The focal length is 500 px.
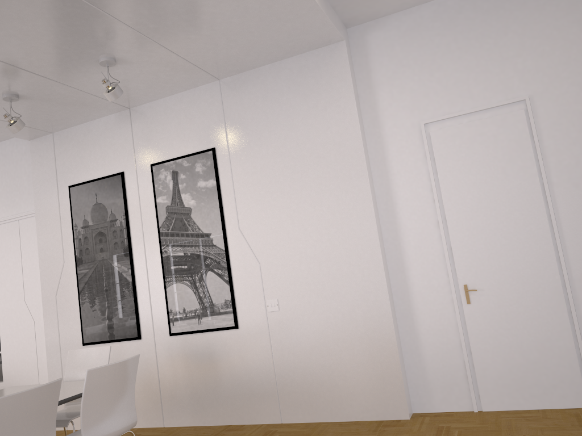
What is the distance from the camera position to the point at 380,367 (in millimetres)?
4247

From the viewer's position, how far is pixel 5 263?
20.4ft

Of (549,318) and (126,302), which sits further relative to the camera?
(126,302)

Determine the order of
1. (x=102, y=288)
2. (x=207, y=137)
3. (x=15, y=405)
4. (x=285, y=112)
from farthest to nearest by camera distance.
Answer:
(x=102, y=288)
(x=207, y=137)
(x=285, y=112)
(x=15, y=405)

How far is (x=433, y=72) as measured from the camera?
4.41m

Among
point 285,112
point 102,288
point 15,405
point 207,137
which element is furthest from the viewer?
point 102,288

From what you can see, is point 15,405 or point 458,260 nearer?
point 15,405

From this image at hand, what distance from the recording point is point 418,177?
4.40 m

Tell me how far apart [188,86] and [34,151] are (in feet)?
7.37

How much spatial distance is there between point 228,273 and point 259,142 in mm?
1289

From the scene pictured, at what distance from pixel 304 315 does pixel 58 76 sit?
3.05 m

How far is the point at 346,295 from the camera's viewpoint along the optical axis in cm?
440

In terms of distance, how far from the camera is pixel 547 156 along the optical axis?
13.2 feet

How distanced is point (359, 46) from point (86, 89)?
261 centimetres

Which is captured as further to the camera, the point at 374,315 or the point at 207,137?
the point at 207,137

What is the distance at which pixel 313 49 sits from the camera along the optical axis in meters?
4.67

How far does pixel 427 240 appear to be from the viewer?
433cm

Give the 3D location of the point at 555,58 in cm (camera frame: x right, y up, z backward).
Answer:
(212, 120, -405)

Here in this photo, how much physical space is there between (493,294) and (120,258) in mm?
3671

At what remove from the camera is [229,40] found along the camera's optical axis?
167 inches

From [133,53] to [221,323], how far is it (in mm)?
2567

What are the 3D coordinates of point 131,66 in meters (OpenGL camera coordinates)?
(-1.41, 1.25, -4.46)

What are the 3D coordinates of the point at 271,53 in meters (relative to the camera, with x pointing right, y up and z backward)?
(-0.17, 1.41, -4.62)
